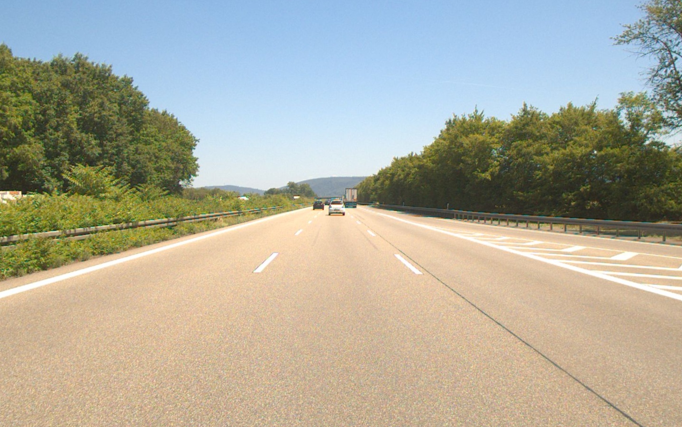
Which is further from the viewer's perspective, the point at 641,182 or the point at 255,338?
the point at 641,182

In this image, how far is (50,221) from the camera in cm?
1867

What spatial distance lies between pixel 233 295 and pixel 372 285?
9.19 feet

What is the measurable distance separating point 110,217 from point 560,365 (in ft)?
61.6

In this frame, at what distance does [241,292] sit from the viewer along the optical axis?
1271cm

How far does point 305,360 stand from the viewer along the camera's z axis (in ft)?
24.0

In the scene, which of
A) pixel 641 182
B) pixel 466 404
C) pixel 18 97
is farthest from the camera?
pixel 18 97

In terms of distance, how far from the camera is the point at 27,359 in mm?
7383

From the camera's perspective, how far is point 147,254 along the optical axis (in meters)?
21.3

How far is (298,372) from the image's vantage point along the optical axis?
6916 mm

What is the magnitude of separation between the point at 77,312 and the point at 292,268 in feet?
24.1

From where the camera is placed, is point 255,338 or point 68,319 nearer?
point 255,338

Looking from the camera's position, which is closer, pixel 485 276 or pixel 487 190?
pixel 485 276

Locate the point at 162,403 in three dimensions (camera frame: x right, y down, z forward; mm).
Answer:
(-1330, 1353, 5761)

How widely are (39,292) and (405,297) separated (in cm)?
601

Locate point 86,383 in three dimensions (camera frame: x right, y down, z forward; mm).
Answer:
(-2101, 1334, 6377)

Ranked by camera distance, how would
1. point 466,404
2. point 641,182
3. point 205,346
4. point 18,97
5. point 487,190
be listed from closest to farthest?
point 466,404 → point 205,346 → point 641,182 → point 487,190 → point 18,97

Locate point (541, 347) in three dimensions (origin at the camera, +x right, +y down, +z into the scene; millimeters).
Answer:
(2120, 1344, 8112)

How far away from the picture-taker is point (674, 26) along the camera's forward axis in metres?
47.2

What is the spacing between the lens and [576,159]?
59.9 m

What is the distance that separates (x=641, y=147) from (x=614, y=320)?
168ft

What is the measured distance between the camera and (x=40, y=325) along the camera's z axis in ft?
30.2

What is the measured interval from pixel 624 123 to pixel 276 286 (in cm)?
5321
